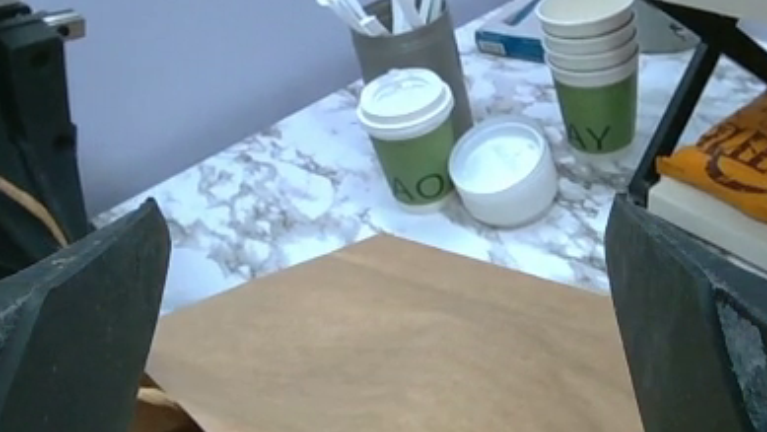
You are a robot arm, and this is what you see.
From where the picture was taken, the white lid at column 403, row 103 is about 0.696 m away.
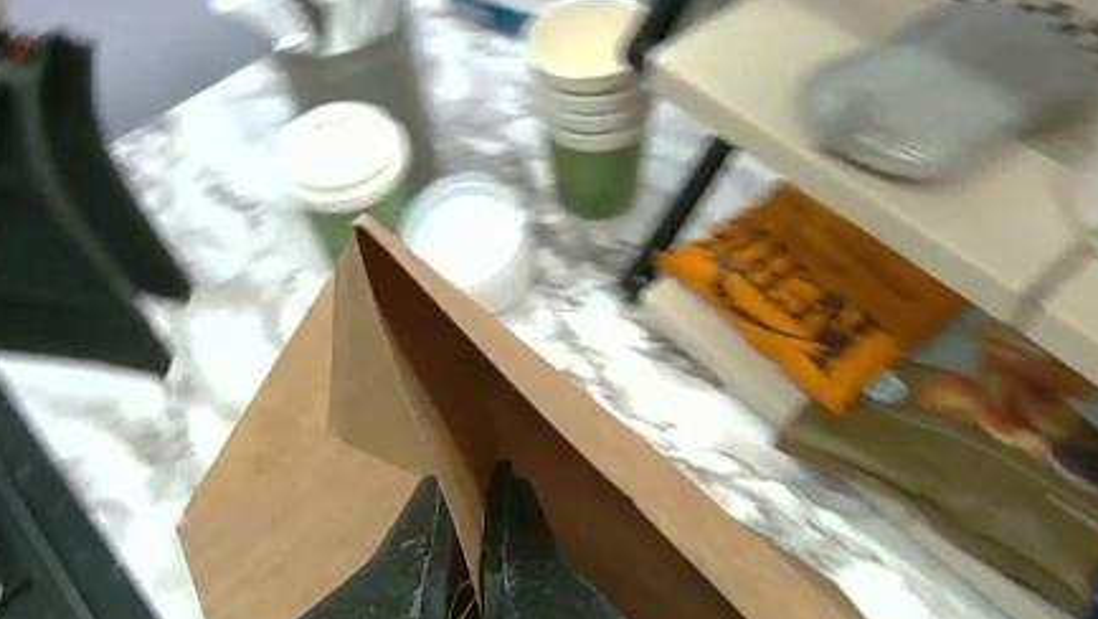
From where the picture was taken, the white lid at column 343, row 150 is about 0.678 m away.
